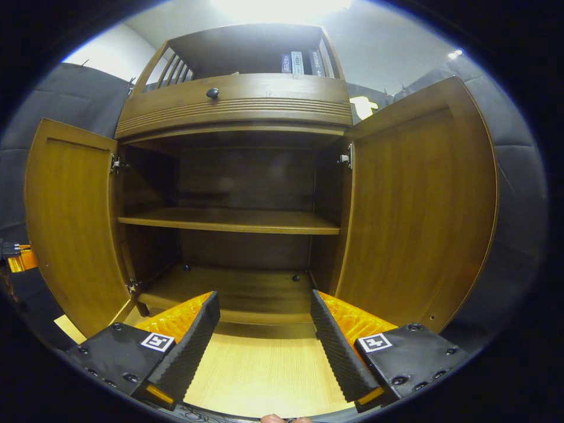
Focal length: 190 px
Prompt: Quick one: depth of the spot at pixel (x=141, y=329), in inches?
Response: ~2.3 inches

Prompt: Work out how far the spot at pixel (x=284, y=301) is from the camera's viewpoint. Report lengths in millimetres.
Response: ~398 millimetres

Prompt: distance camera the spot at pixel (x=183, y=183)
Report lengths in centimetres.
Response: ~55.3 centimetres

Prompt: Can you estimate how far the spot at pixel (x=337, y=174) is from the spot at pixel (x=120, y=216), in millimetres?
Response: ~472 millimetres

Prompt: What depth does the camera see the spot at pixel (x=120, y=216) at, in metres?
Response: ~0.297 metres

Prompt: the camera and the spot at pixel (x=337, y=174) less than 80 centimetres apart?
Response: yes

